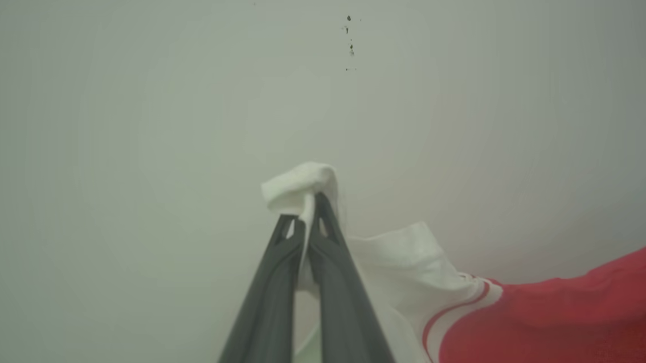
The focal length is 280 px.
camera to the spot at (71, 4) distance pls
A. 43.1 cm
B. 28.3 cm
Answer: B. 28.3 cm
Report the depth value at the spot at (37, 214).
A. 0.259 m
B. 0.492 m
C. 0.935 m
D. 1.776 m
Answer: A. 0.259 m
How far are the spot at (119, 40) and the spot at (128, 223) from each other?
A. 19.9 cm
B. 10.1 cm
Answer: A. 19.9 cm
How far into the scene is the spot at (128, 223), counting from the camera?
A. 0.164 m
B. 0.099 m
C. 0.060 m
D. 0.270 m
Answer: D. 0.270 m
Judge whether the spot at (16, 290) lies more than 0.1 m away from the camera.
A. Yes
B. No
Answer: A. Yes
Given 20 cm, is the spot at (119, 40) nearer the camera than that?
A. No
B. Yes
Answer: A. No
